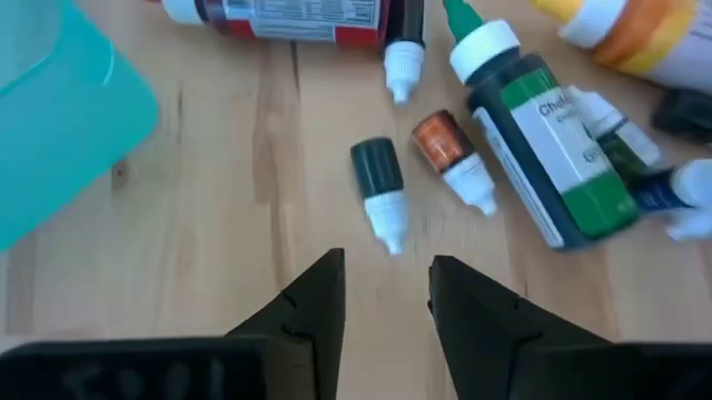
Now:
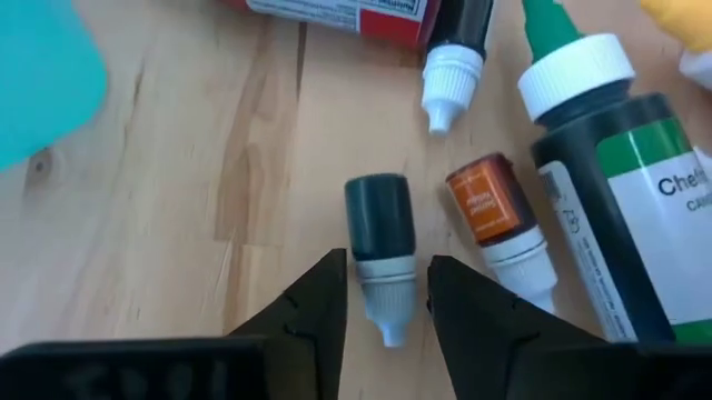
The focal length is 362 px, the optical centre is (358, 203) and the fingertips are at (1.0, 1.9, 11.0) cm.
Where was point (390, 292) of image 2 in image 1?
[390, 214]
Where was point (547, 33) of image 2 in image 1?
[463, 24]
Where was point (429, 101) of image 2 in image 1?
[392, 82]
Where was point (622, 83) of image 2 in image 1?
[513, 50]
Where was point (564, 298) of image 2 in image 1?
[500, 196]
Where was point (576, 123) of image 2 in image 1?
[488, 80]
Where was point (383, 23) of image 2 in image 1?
[351, 34]
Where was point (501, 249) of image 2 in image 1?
[454, 171]
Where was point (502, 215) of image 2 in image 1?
[451, 148]
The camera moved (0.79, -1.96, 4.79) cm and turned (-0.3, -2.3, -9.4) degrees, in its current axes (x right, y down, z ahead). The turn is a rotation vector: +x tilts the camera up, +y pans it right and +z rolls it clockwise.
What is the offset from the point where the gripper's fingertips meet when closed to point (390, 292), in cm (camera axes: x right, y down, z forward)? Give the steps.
Same point in image 1: (390, 214)
Lens distortion: small
Corrected for the turn = (390, 214) rotated by (0.3, 2.3, 9.4) degrees = (403, 218)
Shift in y = 218 - 292 = -74 px
Pixels from centre = 218 - 203 = 15 px
Depth = (focal length * move down - pixels from centre * move ahead) / shift = (362 * (-1.96) - 15 * 4.79) / (-74) = (-709.52 - 71.85) / (-74) = -781.37 / (-74) = 10.6 cm
Right of the camera = (x - centre x) * depth / focal length = (390 - 358) * 10.6 / 362 = 0.9 cm
Down from the camera = (y - centre y) * depth / focal length = (292 - 203) * 10.6 / 362 = 2.6 cm
Offset = (right, down, depth) - fingertips = (0.9, 2.6, 10.6) - (1.0, 1.9, 11.0) = (-0.1, 0.7, -0.4) cm
Would the fingertips close on that exact spot? yes
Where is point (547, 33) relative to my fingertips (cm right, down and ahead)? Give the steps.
Same point in image 1: (463, 24)
Lens distortion: small
Corrected for the turn = (463, 24) rotated by (0.3, 2.3, 9.4) degrees = (508, 40)
Shift in x = 508 - 547 = -39 px
Pixels from centre = 508 - 358 = 150 px
Depth = (focal length * move right - pixels from centre * move ahead) / shift = (362 * 0.79 - 150 * 4.79) / (-39) = (285.98 - 718.5) / (-39) = -432.52 / (-39) = 11.1 cm
Right of the camera = (x - centre x) * depth / focal length = (547 - 358) * 11.1 / 362 = 5.8 cm
Down from the camera = (y - centre y) * depth / focal length = (33 - 203) * 11.1 / 362 = -5.2 cm
Offset = (right, down, depth) - fingertips = (5.8, -5.2, 11.1) - (1.0, 1.9, 11.0) = (4.8, -7.1, 0.1) cm
Would the fingertips close on that exact spot? no
